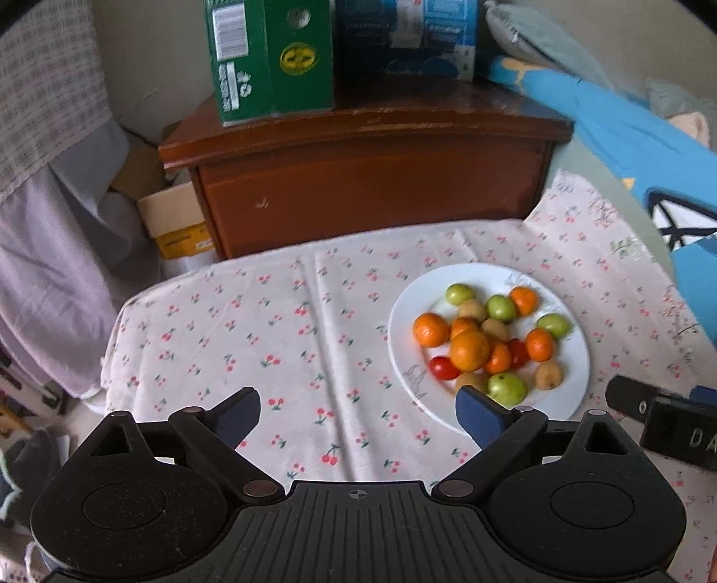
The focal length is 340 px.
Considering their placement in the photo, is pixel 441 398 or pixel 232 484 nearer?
pixel 232 484

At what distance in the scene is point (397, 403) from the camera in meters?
0.27

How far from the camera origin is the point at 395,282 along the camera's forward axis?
0.36 meters

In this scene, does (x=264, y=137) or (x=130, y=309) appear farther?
(x=130, y=309)

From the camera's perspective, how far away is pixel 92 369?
46.2 centimetres

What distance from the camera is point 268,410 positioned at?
272 mm

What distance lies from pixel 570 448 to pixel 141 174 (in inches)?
26.64

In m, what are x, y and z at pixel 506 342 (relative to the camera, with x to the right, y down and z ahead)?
(0.134, 0.029, 0.284)

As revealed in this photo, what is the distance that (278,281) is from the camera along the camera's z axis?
37.1 cm

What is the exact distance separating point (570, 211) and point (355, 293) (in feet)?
1.00

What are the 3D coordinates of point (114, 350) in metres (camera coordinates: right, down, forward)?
(-0.286, 0.047, 0.313)

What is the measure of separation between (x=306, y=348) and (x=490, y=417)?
231 millimetres

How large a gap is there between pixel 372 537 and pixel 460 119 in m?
0.37

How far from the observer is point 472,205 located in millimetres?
417

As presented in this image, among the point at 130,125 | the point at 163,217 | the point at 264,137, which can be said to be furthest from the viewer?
the point at 130,125

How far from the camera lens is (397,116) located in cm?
29.4

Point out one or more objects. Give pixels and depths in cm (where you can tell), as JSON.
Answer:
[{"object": "green carton", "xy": [269, 58], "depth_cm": 23.1}, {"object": "blue carton", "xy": [403, 36], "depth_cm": 40.6}, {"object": "white plate", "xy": [578, 381], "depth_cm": 26.2}, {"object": "wooden cabinet", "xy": [367, 171], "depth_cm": 35.2}, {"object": "brownish fruit", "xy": [470, 381]}]

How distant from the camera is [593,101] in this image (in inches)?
10.88
